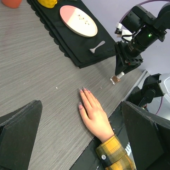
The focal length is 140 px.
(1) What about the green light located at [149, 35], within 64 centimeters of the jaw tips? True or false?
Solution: true
